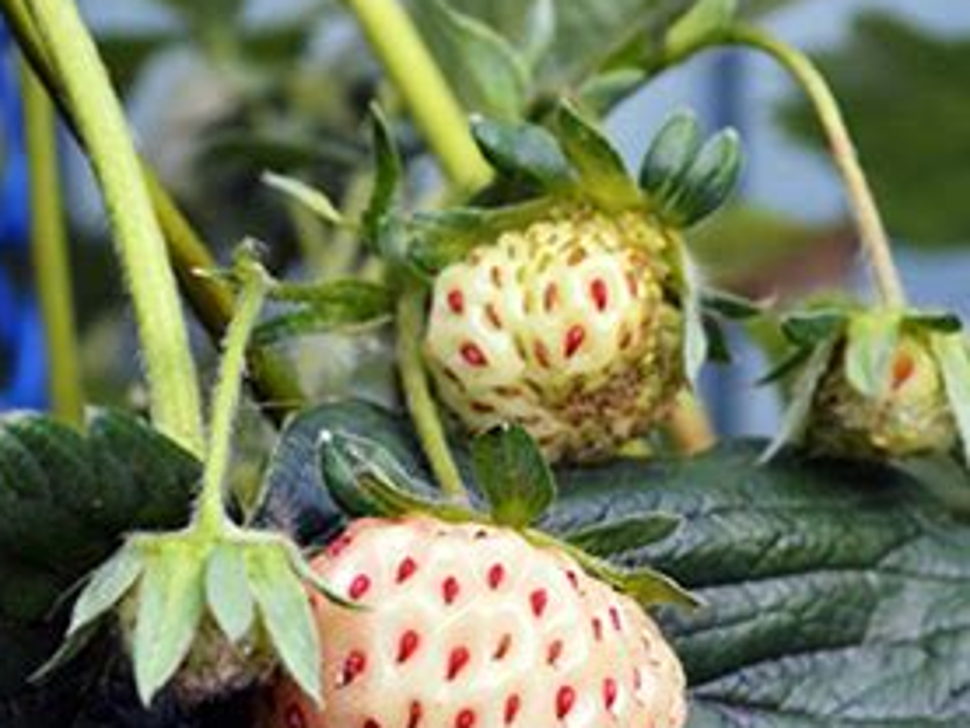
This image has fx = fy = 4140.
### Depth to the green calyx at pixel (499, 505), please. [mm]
276 mm.

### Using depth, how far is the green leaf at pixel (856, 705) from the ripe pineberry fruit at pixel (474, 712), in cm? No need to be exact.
5 cm.

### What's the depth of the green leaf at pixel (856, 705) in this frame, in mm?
308 mm.

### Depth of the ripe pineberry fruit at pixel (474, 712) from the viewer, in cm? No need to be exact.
26 cm.

